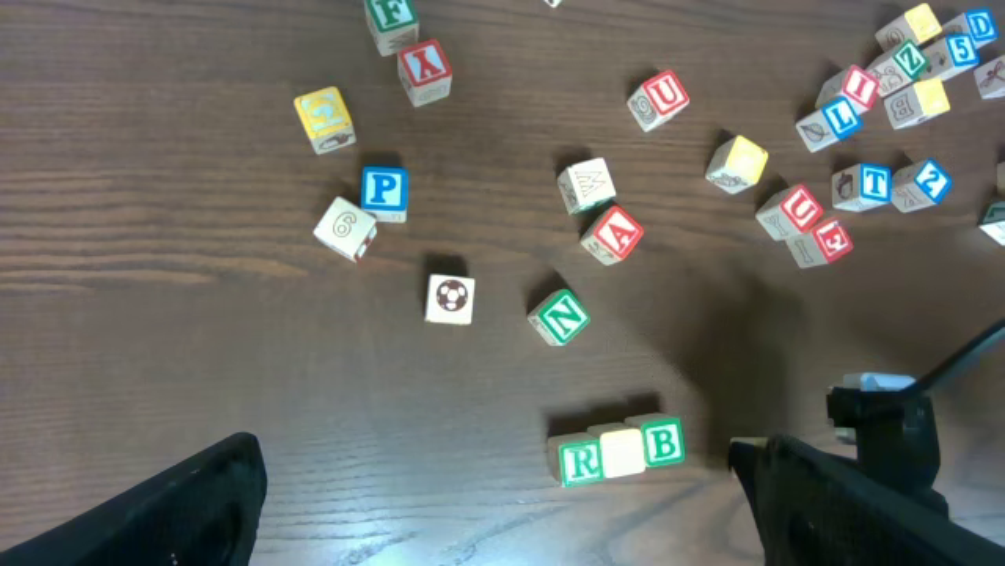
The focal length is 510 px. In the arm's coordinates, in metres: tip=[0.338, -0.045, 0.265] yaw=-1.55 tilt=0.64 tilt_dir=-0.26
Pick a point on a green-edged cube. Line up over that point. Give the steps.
Green-edged cube: pixel (661, 426)
Spot straight below the gripper: (426, 391)
Error right in the image ≈ 0.163 m
Error up in the image ≈ -0.024 m
Image right, in the arm's axes = (cos(yaw), sin(yaw)) = (cos(-1.55), sin(-1.55)) = (0.021, -1.000)
Image up, in the arm's axes = (-sin(yaw), cos(yaw)) = (1.000, 0.021)
Move = error right · image right + error up · image up = 0.163 · (0.021, -1.000) + (-0.024) · (1.000, 0.021) = (-0.021, -0.164) m
Target = tip + move = (0.338, -0.045) + (-0.021, -0.164) = (0.317, -0.209) m
Length of the move = √((-0.021)² + (-0.164)²) = 0.165 m
Lined up to begin with (within 0.02 m)? 0.165 ≥ 0.02, so no
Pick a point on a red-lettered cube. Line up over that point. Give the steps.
Red-lettered cube: pixel (616, 233)
Spot straight below the gripper: (426, 391)
Error right in the image ≈ 0.130 m
Error up in the image ≈ 0.111 m
Image right, in the arm's axes = (cos(yaw), sin(yaw)) = (cos(-1.55), sin(-1.55)) = (0.021, -1.000)
Image up, in the arm's axes = (-sin(yaw), cos(yaw)) = (1.000, 0.021)
Move = error right · image right + error up · image up = 0.130 · (0.021, -1.000) + 0.111 · (1.000, 0.021) = (0.114, -0.128) m
Target = tip + move = (0.338, -0.045) + (0.114, -0.128) = (0.452, -0.173) m
Length of the move = √(0.114² + (-0.128)²) = 0.171 m
Lined up to begin with (within 0.02 m)? 0.171 ≥ 0.02, so no
